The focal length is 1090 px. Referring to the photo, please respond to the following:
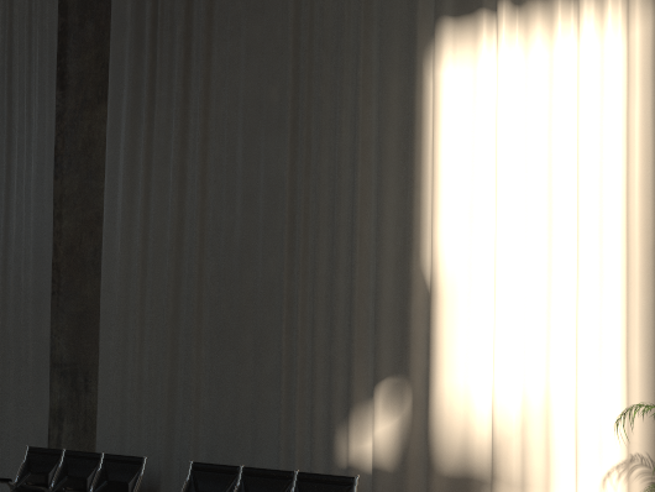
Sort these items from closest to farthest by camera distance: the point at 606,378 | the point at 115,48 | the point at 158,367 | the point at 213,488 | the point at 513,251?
the point at 606,378
the point at 513,251
the point at 213,488
the point at 158,367
the point at 115,48

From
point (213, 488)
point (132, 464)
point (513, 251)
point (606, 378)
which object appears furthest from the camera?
point (132, 464)

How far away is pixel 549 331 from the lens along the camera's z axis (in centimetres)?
798

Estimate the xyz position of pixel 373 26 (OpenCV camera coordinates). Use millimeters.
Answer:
(384, -1844, 9423)

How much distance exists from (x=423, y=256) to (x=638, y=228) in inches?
71.6

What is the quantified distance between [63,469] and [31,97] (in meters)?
4.57

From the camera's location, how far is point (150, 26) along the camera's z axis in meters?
11.2

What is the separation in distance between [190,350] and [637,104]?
470 cm

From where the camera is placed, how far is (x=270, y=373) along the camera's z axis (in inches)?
382

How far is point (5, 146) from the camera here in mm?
12651

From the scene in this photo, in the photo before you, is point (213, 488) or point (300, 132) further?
point (300, 132)

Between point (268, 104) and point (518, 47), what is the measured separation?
252 cm

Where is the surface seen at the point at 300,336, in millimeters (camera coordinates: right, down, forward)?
(-233, 795, 9456)

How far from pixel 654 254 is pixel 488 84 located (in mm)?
1917

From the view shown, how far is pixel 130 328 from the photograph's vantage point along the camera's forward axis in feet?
36.2

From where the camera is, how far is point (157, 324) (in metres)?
10.7

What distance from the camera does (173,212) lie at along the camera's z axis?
34.9 feet

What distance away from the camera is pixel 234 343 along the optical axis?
1001 centimetres

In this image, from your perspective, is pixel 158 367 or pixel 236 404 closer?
pixel 236 404

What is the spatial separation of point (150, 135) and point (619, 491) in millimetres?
5904

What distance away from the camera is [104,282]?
11.3 metres

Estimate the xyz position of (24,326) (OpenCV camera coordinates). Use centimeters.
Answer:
(-344, 91, 1213)

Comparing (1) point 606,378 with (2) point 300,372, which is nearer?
(1) point 606,378
